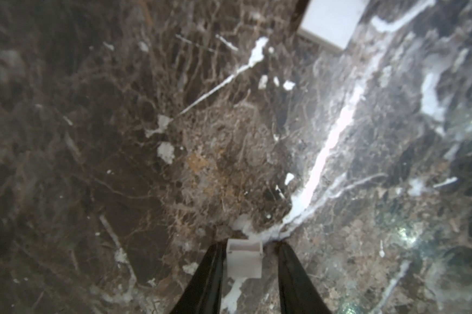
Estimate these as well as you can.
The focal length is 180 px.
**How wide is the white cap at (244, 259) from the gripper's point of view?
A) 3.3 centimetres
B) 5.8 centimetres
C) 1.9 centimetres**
C) 1.9 centimetres

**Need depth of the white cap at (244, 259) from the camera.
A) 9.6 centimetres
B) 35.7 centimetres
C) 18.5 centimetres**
A) 9.6 centimetres

